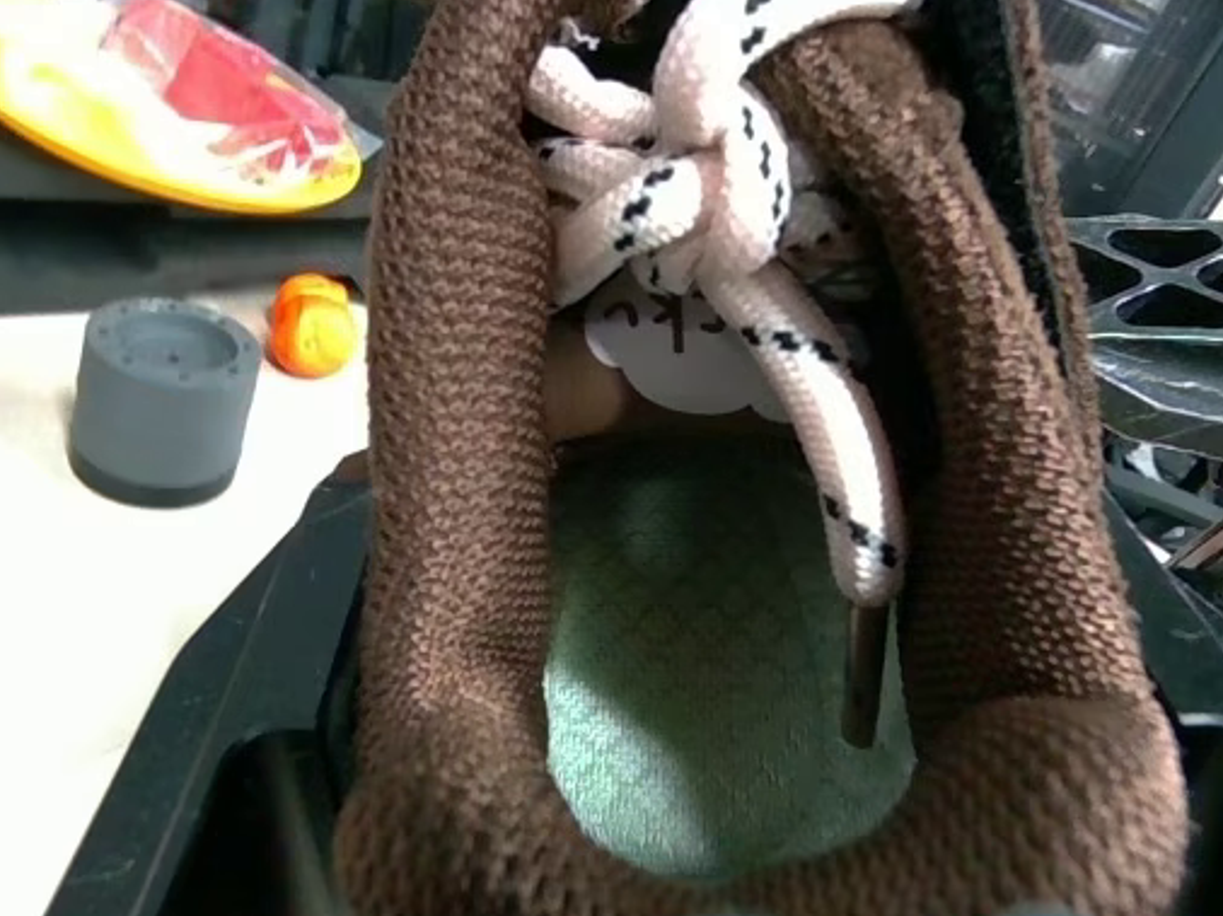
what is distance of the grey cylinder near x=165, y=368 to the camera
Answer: 33.6 cm
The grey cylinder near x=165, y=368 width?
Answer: 5.9 cm
